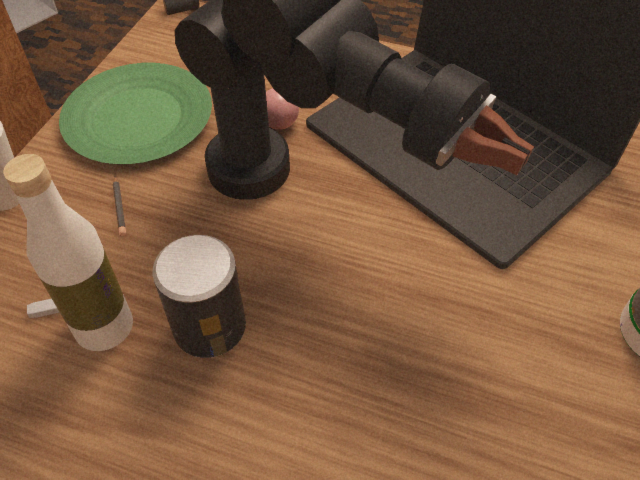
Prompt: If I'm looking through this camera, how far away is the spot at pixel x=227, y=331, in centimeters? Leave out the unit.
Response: 64.4

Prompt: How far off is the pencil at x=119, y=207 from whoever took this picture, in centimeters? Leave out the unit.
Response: 78.3

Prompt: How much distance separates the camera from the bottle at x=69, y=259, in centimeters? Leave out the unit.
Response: 56.5

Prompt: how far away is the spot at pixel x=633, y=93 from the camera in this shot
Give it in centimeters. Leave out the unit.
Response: 74.6

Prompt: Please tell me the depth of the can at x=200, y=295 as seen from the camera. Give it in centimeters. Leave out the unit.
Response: 58.6

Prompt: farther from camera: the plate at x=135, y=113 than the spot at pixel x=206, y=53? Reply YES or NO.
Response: YES.

